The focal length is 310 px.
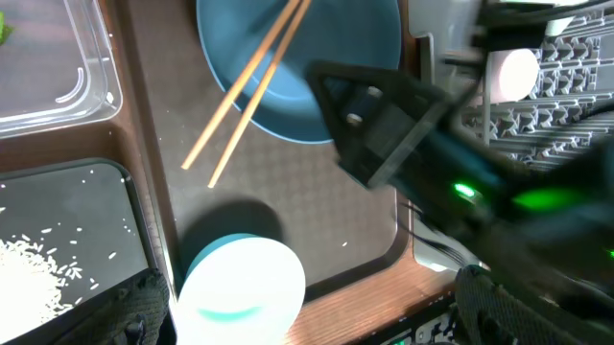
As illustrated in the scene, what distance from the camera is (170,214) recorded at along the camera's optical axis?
0.943 ft

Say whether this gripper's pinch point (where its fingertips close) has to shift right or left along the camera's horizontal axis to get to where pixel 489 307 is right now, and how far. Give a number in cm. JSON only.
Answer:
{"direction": "right", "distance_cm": 4.5}

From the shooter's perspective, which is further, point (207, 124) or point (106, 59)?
point (207, 124)

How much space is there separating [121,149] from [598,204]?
303 millimetres

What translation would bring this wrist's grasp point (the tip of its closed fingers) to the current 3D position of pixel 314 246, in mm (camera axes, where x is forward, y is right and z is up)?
(276, 7, -54)

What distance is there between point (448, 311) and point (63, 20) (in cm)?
57.4

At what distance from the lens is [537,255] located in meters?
0.140

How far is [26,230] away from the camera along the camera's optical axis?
241 mm

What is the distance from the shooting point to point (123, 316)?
0.255ft

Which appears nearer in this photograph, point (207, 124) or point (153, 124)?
point (153, 124)

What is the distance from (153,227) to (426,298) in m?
0.412

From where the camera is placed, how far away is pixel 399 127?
0.544 feet

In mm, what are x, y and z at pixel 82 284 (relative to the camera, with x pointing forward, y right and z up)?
(264, -194, -95)

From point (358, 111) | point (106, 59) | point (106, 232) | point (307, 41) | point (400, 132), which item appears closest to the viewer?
point (400, 132)

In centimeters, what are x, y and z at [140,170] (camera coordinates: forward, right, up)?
(26.9, -14.6, 0.2)

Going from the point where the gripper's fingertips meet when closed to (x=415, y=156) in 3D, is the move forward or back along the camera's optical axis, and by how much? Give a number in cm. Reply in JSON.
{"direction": "forward", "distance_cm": 8.5}

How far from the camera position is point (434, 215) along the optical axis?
0.608 ft

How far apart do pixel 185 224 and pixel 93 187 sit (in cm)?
8.2

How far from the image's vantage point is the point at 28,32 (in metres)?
0.221

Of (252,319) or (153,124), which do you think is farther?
(252,319)

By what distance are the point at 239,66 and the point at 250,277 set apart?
8.62 inches

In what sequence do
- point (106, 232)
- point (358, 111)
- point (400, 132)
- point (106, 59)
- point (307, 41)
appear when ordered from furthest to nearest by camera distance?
point (307, 41) → point (106, 232) → point (106, 59) → point (358, 111) → point (400, 132)

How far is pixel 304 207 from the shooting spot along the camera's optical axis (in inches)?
14.02

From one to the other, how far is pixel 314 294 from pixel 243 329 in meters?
0.094

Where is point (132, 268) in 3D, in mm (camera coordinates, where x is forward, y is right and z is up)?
(279, -160, -87)

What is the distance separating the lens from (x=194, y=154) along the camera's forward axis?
291 mm

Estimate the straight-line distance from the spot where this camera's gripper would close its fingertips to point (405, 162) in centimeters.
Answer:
11.3
